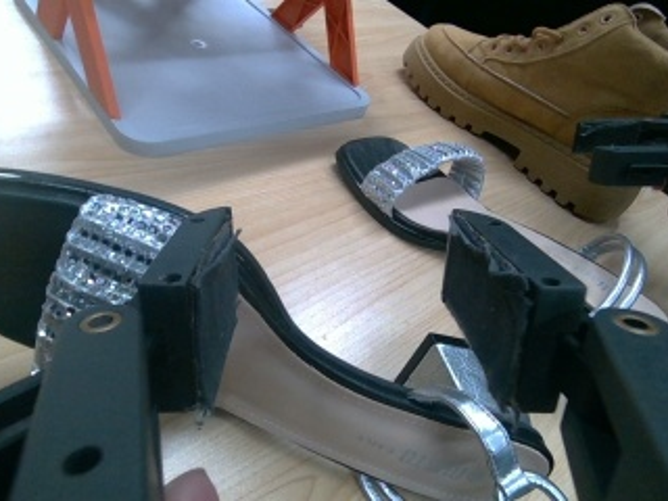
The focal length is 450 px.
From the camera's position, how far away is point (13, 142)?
0.268 m

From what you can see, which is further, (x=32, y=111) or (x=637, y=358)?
(x=32, y=111)

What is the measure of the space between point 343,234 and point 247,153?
3.85 inches

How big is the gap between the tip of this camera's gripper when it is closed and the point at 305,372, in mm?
83

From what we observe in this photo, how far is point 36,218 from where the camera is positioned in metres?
0.136

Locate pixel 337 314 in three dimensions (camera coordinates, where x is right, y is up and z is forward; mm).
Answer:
(1, -37, 264)

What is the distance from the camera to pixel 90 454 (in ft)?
0.166

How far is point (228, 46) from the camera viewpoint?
420 mm

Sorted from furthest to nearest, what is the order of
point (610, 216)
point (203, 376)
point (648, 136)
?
point (610, 216)
point (648, 136)
point (203, 376)

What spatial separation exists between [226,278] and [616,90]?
396mm

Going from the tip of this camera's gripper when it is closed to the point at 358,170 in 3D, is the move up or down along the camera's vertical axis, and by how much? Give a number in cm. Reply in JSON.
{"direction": "up", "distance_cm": 5.5}

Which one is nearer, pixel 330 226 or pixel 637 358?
pixel 637 358

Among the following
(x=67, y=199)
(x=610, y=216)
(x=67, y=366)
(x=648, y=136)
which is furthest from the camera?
(x=610, y=216)

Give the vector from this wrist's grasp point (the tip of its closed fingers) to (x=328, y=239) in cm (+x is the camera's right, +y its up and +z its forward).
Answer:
(-0.3, 0.3, 19.6)

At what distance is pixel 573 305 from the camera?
0.258 ft

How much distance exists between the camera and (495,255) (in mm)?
92

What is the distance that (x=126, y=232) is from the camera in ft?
0.433

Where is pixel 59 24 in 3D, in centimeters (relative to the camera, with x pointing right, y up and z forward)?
(-20.5, 16.9, 32.5)

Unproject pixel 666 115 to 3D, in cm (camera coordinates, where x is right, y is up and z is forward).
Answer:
(23.8, 9.7, 33.4)

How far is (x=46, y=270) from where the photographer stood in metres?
0.142

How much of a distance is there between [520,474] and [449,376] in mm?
48

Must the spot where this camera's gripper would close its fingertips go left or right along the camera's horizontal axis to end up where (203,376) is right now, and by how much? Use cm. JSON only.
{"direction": "left", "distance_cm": 2.4}

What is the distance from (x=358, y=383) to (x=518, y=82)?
363 mm

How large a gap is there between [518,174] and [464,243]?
15.32 inches

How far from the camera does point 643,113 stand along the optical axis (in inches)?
14.68

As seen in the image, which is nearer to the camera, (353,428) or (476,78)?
(353,428)

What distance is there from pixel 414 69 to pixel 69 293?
1.491ft
